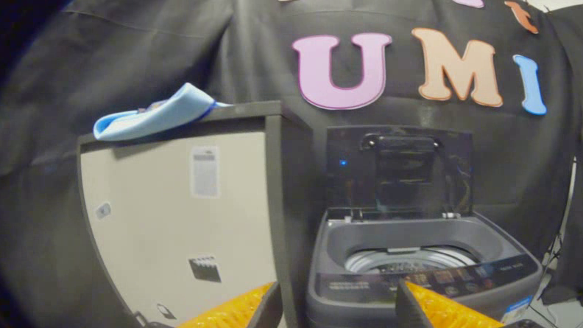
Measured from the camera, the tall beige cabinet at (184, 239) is 26.9 centimeters away.
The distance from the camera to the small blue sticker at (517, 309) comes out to 17.4 centimeters.
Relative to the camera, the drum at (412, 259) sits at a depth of 47.9 centimeters.
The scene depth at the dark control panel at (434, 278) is 25.5 centimeters.
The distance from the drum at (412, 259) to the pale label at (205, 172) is 50.5 centimeters.
